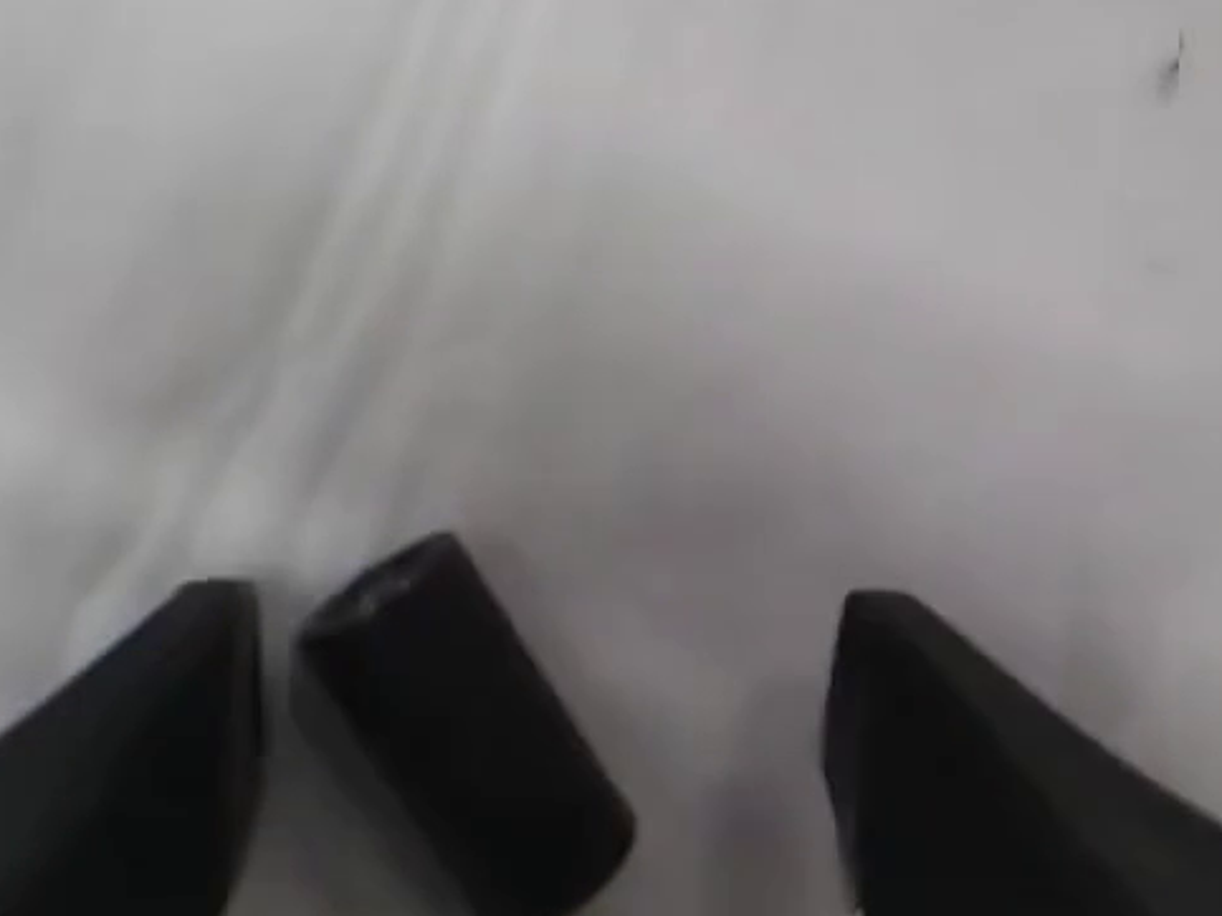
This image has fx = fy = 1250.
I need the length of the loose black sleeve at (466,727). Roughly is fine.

I make the loose black sleeve at (466,727) about 4 centimetres.

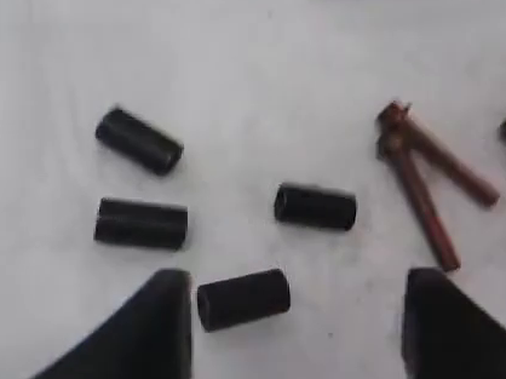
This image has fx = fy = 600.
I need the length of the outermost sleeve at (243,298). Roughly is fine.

I make the outermost sleeve at (243,298) about 4 centimetres.

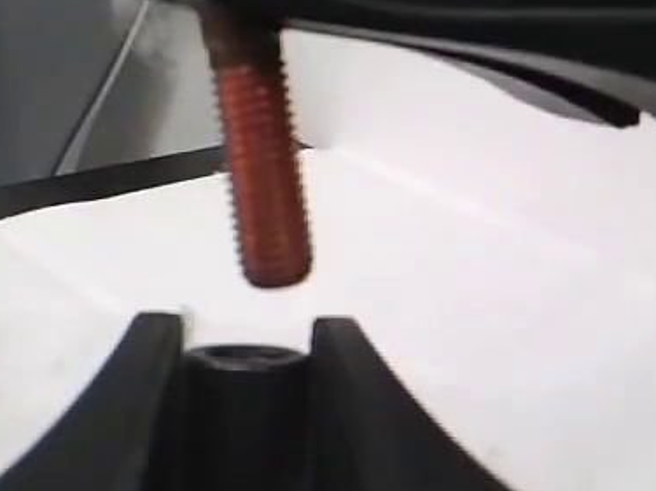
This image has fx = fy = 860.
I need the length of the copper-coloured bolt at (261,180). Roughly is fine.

I make the copper-coloured bolt at (261,180) about 3 centimetres.

